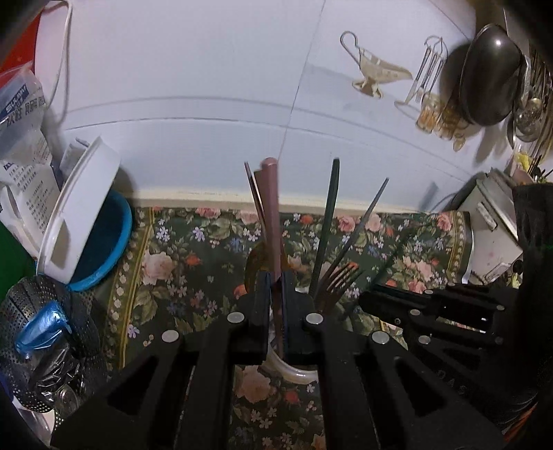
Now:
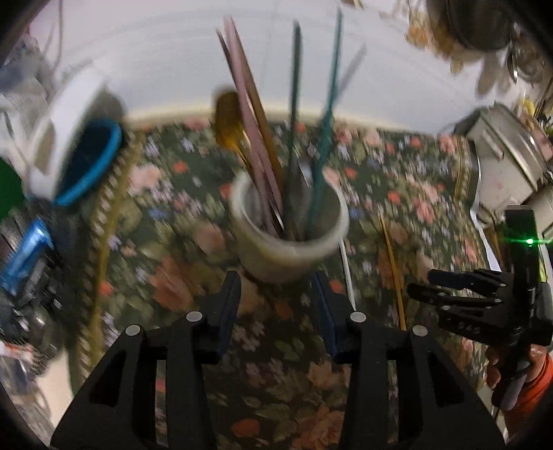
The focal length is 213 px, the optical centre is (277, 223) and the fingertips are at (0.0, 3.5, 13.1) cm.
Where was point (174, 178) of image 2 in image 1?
[186, 270]
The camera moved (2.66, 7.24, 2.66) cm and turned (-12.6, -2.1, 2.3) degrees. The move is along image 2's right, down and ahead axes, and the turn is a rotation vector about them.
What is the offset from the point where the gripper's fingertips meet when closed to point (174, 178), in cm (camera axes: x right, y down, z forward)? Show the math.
Match in image 1: (186, 270)
Lens distortion: too large to triangulate
Depth ≈ 26.4 cm
Right of the camera ≈ -14.1 cm
Down from the camera ≈ -6.2 cm
Offset = (right, down, depth) - fingertips = (-14.1, -6.2, 26.4) - (0.0, 3.5, 13.1) = (-14.1, -9.7, 13.3) cm
Would closing now pinch that exact spot? no
